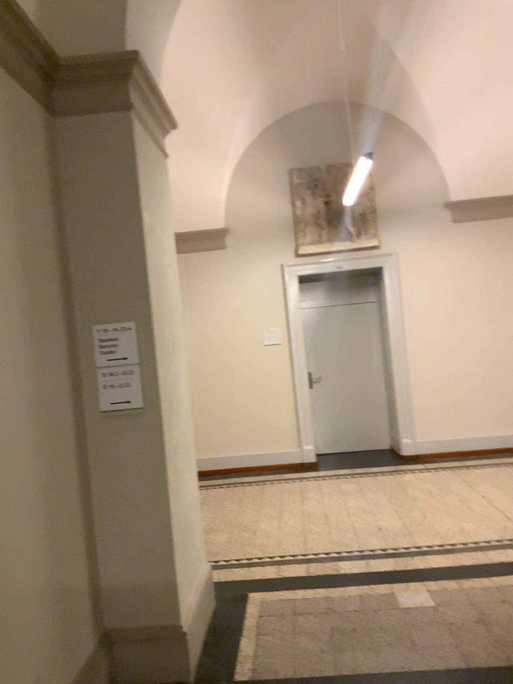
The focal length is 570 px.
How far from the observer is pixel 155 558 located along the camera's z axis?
2775mm

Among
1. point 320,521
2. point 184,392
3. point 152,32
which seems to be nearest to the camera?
point 152,32

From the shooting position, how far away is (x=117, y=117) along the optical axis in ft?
9.16

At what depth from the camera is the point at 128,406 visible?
275cm

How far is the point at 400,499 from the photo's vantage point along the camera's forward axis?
16.3 feet

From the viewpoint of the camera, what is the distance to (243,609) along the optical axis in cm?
334

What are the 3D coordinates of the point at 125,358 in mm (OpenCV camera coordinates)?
(-631, 114, 2754)

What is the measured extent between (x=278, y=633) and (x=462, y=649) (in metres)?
0.92

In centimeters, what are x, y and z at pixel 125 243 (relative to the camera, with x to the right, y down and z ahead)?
(-63, -45, 277)

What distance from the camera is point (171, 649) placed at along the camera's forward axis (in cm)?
269

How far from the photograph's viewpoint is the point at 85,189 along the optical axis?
2.75 m

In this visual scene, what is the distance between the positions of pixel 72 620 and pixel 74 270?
157 cm

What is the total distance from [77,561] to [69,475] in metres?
0.38

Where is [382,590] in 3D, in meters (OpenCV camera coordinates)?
(0.77, 1.55, 3.43)

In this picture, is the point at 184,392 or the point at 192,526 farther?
the point at 184,392

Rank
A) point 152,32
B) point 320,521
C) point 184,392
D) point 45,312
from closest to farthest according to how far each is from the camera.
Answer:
point 45,312
point 152,32
point 184,392
point 320,521

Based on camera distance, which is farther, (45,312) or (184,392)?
(184,392)

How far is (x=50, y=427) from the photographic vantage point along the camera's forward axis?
238cm

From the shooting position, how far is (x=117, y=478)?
2750 millimetres

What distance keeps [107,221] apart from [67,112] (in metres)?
0.54

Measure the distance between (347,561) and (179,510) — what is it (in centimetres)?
153

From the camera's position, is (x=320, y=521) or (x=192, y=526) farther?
(x=320, y=521)

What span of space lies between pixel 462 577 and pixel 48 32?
3744 mm
